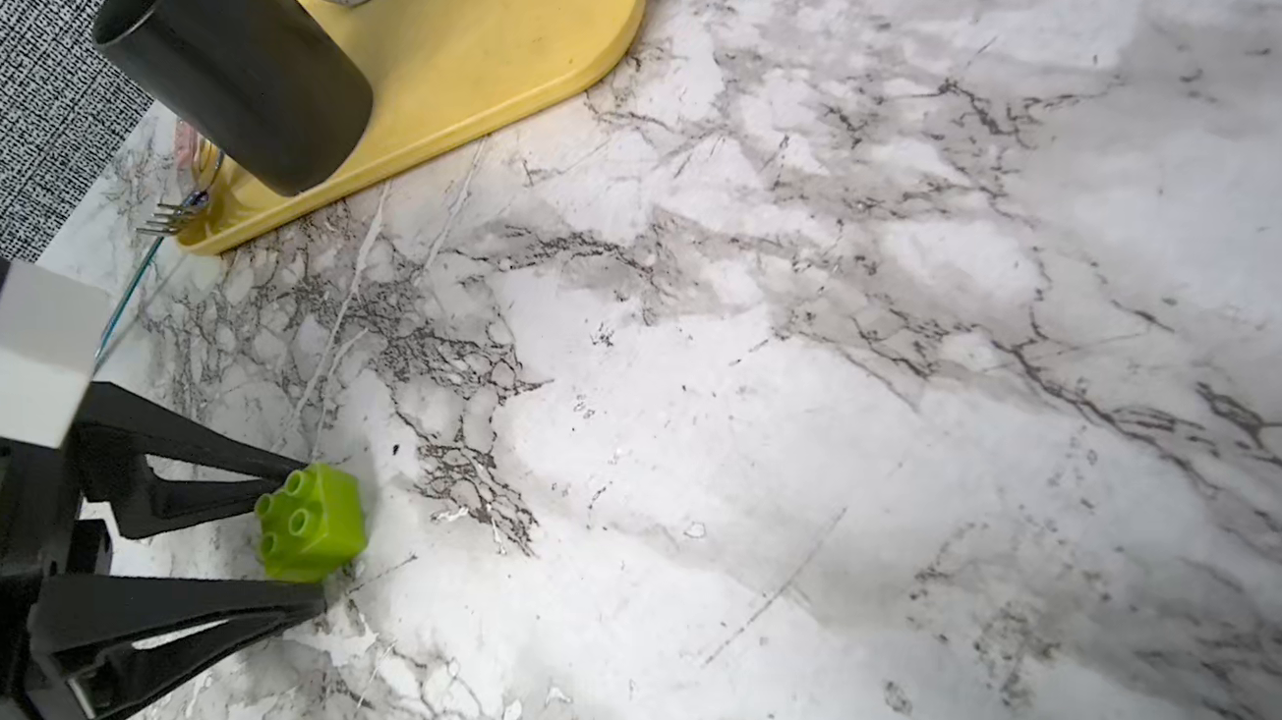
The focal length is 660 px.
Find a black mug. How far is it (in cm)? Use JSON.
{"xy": [199, 22], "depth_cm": 28.7}
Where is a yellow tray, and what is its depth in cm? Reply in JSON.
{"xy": [487, 34], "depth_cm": 32.8}
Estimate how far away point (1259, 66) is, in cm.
16.3
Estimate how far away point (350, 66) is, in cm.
34.9
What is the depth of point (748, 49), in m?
0.245
